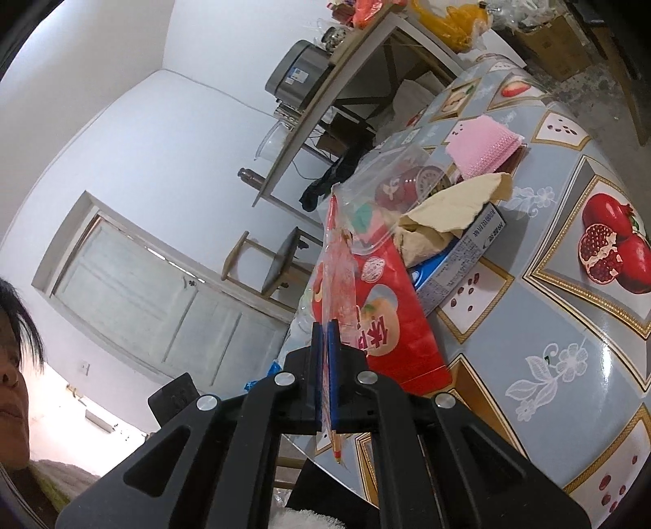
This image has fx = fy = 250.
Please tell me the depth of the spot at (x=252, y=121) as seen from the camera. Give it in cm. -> 215.2 centimeters
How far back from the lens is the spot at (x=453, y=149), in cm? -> 26.7 centimeters
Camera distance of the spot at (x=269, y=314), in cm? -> 202.2 centimeters
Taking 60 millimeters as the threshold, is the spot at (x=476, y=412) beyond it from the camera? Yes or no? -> Yes
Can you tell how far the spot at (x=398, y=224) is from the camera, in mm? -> 233 millimeters
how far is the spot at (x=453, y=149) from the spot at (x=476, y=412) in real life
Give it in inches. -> 11.7 inches
